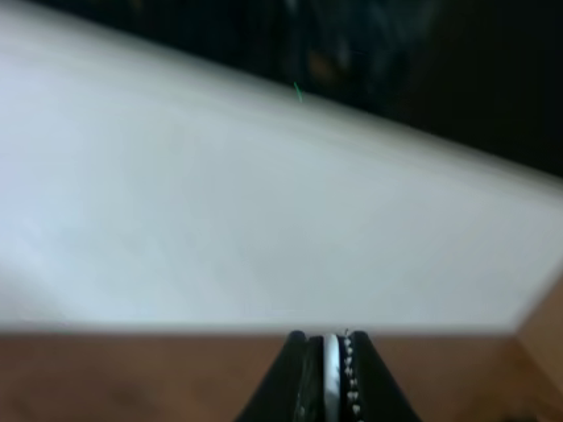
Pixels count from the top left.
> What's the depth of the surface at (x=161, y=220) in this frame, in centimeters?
roughly 53.9 centimeters
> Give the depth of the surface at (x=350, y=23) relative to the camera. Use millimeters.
roughly 527 millimeters
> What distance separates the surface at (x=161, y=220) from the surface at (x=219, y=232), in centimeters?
roughly 7.4 centimeters
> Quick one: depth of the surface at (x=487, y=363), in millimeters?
roughly 847 millimeters
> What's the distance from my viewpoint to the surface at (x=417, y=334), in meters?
roughly 0.818 meters
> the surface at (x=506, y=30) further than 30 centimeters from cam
yes
